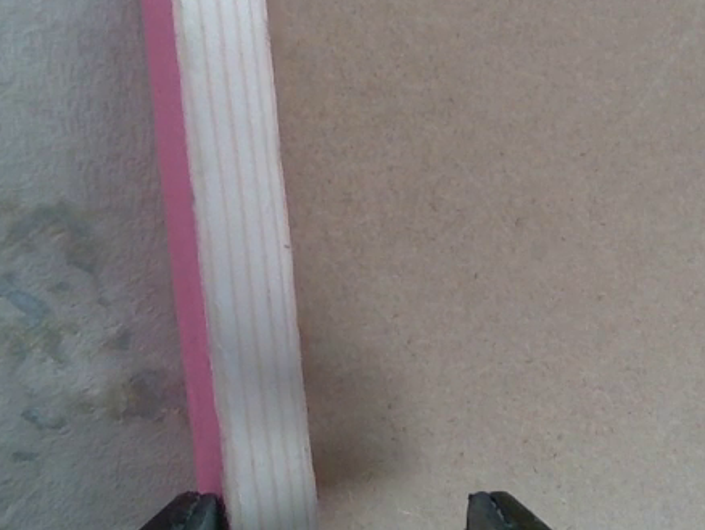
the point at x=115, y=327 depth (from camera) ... 10 cm.
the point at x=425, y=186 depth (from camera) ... 13 cm.
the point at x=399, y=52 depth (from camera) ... 13 cm.
